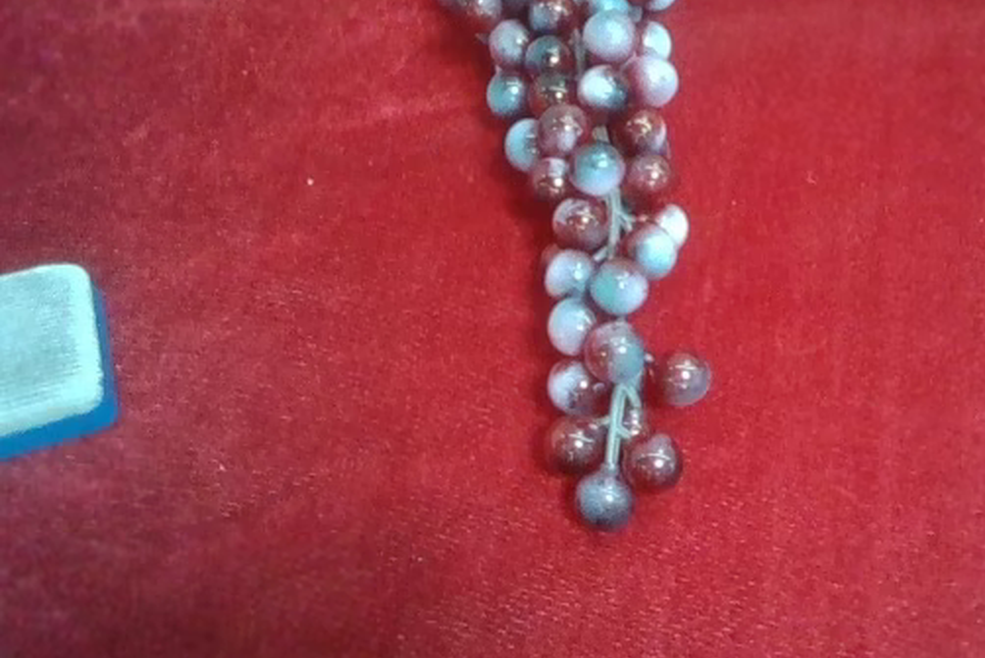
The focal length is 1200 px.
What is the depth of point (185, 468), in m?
0.365
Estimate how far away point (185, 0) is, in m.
0.457
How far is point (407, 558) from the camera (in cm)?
35.1
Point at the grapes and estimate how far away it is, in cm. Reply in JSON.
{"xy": [585, 150], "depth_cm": 37.0}
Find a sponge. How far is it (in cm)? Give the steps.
Location: (42, 348)
Opposite edges: (59, 264), (59, 442)
Apparent size = 442 − 264 = 178 px
True size ≈ 5.5 cm
Depth = focal length × true size / apparent size = 1200 × 5.5 / 178 = 37.1 cm
